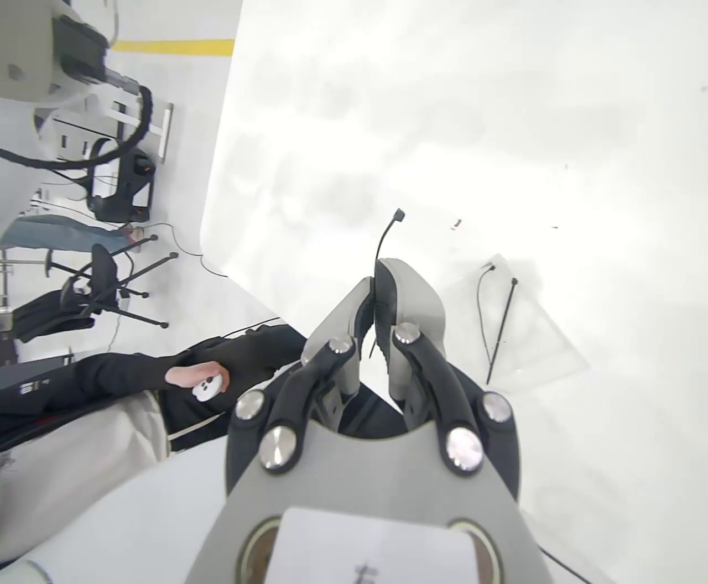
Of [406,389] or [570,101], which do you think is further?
[570,101]

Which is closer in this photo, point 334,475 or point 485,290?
point 334,475

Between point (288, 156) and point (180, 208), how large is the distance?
2291 millimetres

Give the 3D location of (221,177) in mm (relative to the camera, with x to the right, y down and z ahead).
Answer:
(-284, -178, 454)

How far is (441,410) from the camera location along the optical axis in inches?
2.52

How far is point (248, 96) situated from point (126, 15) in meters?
4.019

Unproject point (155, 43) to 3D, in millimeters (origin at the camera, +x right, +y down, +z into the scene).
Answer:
(-2011, -2101, 2246)

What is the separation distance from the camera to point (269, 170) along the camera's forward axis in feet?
1.267

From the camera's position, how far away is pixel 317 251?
1.096 feet

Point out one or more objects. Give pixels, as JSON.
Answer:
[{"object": "clear plastic sheet", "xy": [553, 343]}, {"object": "slim black plastic zip tie", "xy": [397, 215]}]

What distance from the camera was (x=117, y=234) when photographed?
227.1 cm

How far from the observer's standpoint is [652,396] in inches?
6.77

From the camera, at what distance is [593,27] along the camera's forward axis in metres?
0.186

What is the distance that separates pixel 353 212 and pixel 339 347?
243mm

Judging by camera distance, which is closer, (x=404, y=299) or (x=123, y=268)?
(x=404, y=299)

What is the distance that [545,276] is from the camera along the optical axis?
8.02 inches

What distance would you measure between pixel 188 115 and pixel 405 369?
2.727 m

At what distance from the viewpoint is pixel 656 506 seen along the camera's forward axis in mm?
170
